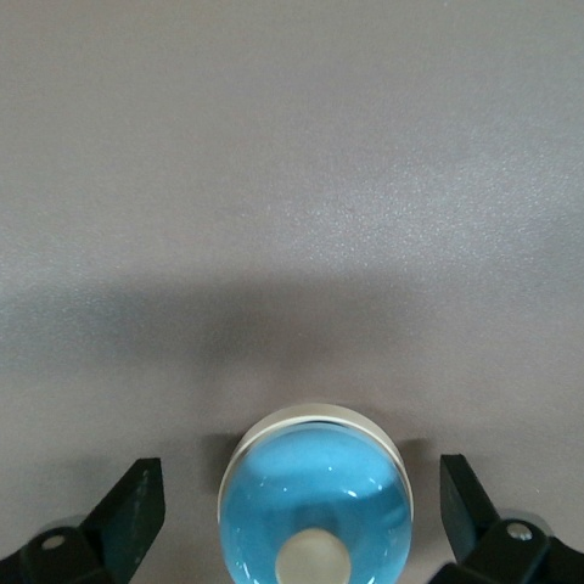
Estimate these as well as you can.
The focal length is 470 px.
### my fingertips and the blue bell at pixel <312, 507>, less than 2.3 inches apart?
yes

